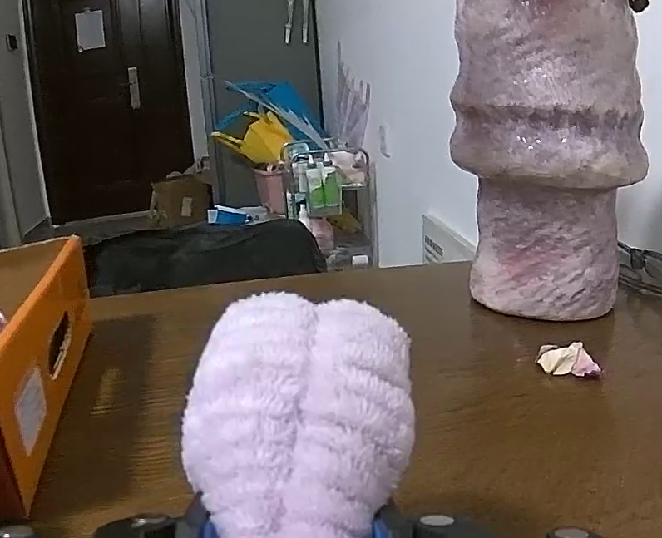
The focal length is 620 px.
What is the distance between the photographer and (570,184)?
35.8cm

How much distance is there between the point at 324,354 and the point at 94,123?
15.604ft

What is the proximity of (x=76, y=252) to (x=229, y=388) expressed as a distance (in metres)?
0.303

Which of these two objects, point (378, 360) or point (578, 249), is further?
point (578, 249)

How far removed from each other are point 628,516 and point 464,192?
1007mm

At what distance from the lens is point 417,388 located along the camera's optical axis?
0.324 metres

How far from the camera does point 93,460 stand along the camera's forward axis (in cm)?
26.9

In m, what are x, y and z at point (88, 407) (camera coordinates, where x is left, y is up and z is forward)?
(0.134, -0.075, 0.318)

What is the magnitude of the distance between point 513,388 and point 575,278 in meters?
0.111

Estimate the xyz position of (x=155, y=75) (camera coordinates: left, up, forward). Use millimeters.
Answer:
(1283, 1481, 4379)

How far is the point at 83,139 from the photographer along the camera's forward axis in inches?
173.63

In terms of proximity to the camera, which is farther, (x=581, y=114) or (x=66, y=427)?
(x=581, y=114)

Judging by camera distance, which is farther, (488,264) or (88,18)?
(88,18)

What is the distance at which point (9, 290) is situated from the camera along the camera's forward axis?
16.01 inches

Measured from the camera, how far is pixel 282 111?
7.366 ft

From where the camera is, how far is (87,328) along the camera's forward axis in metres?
0.407

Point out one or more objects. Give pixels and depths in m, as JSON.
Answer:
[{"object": "lilac plush", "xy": [301, 437], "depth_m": 0.115}]

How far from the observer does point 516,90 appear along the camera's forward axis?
0.354 meters
